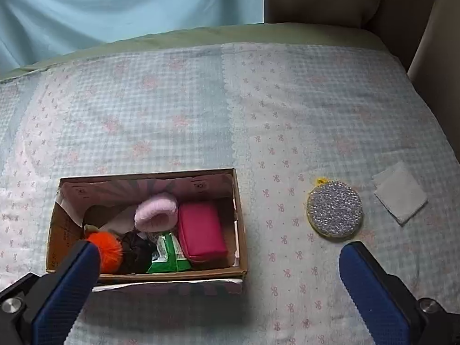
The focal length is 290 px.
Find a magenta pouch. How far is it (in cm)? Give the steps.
Position in the image: (201, 230)
Edges: (178, 237), (221, 226)
Size in pixels = sqrt((221 - 178)**2 + (237 - 226)**2) = 44 px
True size ~ 7.3 cm
Distance = focal length * true size / size in pixels = 290 * 7.3 / 44 = 48.1 cm
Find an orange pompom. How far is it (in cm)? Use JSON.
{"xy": [110, 245], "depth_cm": 43.6}
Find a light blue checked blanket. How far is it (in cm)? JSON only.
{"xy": [170, 124], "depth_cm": 62.7}
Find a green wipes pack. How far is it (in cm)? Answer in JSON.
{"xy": [170, 256], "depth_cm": 43.9}
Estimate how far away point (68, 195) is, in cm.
46.9
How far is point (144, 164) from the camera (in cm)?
57.8
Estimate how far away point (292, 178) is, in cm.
53.6
